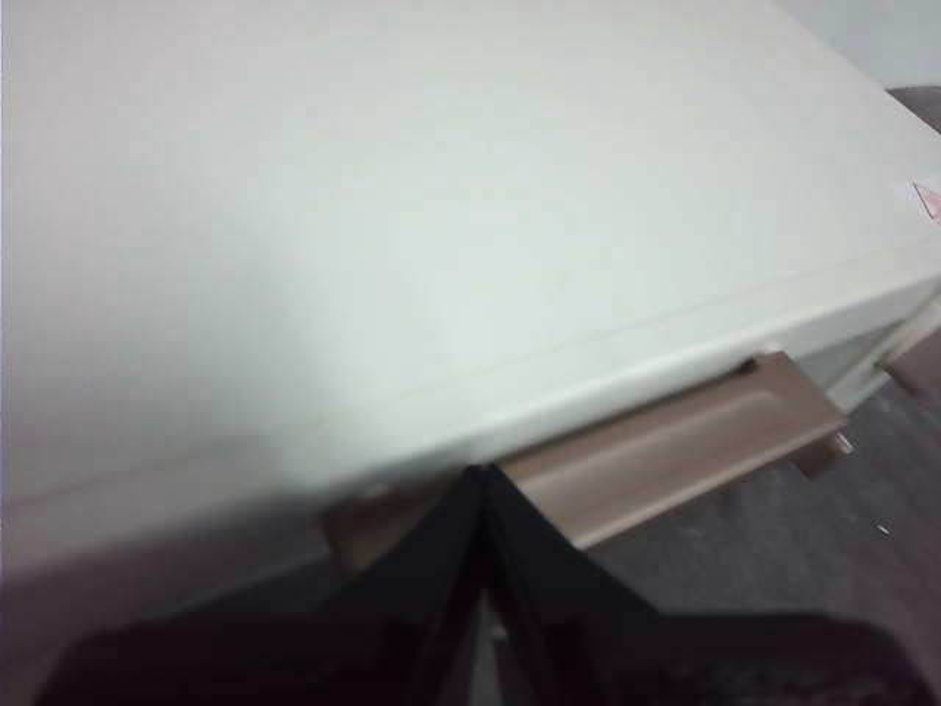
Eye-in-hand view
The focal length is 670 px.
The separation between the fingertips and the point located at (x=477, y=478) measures 0.7 centimetres.
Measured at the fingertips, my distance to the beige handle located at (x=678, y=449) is 6.2 centimetres.
